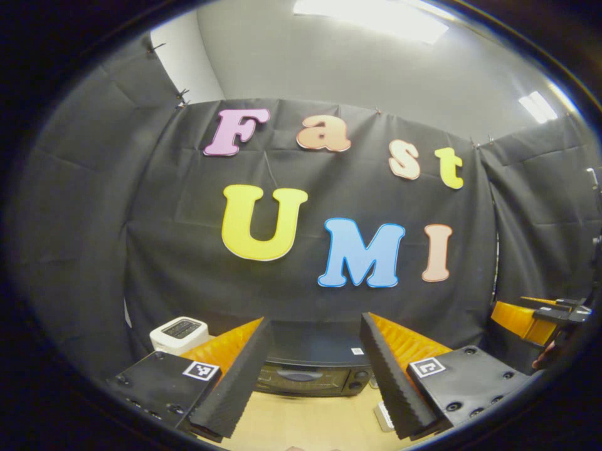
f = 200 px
sensor-to-spot at pixel 327,225 distance: 0.600 m.
distance to the spot at pixel 414,108 minus distance to the spot at pixel 466,314: 0.280 m.
sensor-to-spot at pixel 335,255 distance: 0.598 m.
Distance (the spot at pixel 466,314, the spot at pixel 403,197): 0.532 m.
camera depth of the spot at pixel 171,272: 0.620 m.
the spot at pixel 403,197 depth from viewpoint: 0.621 m.
